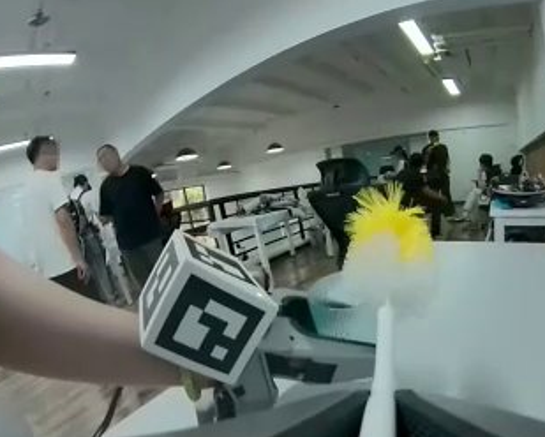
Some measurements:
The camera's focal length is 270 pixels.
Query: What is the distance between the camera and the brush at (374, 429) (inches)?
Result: 2.7 inches
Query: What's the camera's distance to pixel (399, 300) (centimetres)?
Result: 12.6 centimetres
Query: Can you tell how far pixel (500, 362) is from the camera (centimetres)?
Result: 20.3 centimetres
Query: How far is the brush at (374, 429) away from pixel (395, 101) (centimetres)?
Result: 598.0 centimetres
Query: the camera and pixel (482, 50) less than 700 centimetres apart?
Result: yep
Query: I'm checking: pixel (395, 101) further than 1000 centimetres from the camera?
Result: nope
